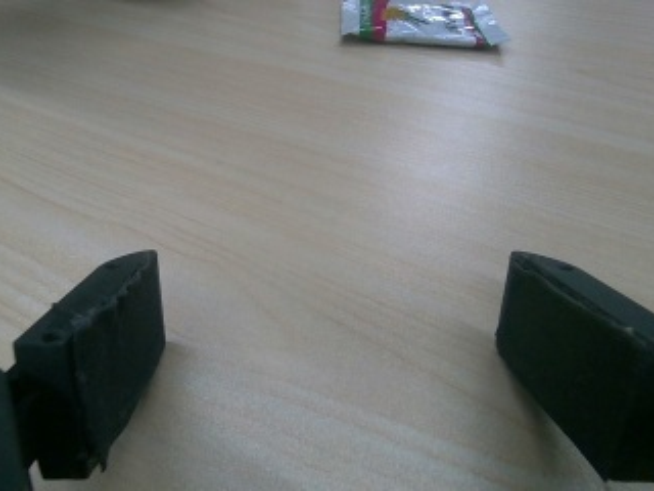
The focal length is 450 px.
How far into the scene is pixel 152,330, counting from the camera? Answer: 8.2 centimeters.
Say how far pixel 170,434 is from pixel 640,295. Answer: 12.2 centimeters.
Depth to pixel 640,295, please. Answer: 12.3 centimeters.
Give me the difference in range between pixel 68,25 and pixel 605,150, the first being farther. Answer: 6.0 centimeters.
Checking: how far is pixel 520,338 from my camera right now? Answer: 8.6 centimeters.
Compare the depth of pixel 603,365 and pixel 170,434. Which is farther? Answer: Pixel 170,434.
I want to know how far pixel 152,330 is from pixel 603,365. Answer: 7.4 centimeters.
